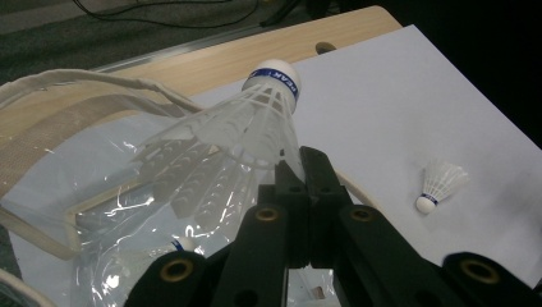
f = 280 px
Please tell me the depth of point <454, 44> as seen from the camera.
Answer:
70 centimeters
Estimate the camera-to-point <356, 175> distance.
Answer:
42 centimeters
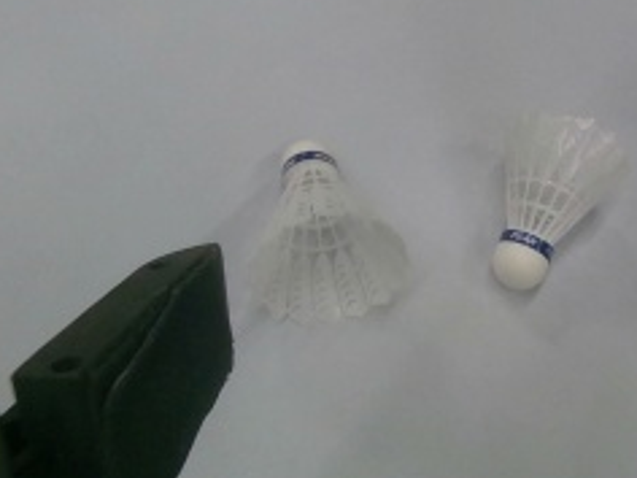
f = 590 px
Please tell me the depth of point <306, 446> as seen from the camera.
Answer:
22 centimeters
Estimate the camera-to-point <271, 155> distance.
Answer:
29 centimeters
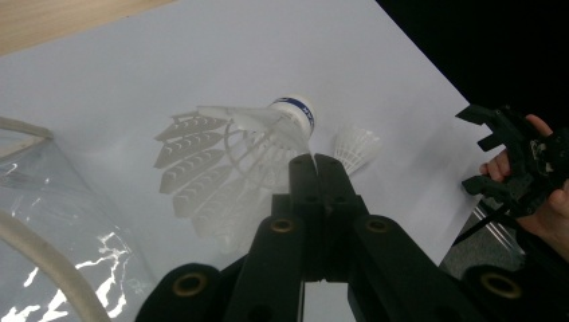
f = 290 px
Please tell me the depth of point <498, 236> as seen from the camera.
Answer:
147 centimeters
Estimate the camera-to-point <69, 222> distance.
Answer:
26 centimeters
